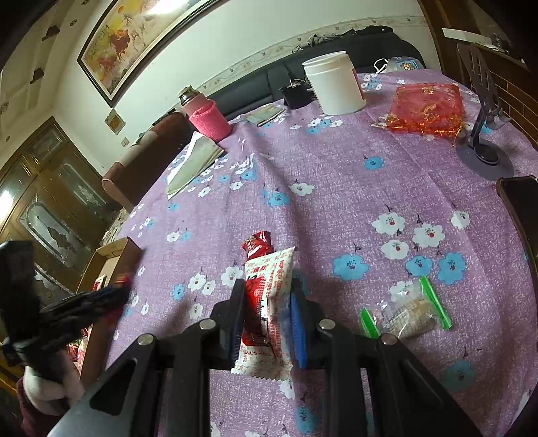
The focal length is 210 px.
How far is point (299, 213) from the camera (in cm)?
19.4
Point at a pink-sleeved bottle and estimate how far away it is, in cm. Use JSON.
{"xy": [208, 118], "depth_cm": 46.1}
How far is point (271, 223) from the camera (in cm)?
20.4
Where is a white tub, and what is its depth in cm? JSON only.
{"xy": [335, 84], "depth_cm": 25.1}
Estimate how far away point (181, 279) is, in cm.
23.0
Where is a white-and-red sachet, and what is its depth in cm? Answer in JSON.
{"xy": [269, 309], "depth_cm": 9.6}
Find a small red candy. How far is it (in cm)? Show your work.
Position in the image: (257, 244)
Endpoints: (243, 249), (271, 240)
Size in the image = √((271 − 243)² + (249 − 240)²) = 29 px
Actual size ≈ 2.8 cm
Distance from the camera = focal length × actual size / size in the image = 210 × 2.8 / 29 = 20.3 cm
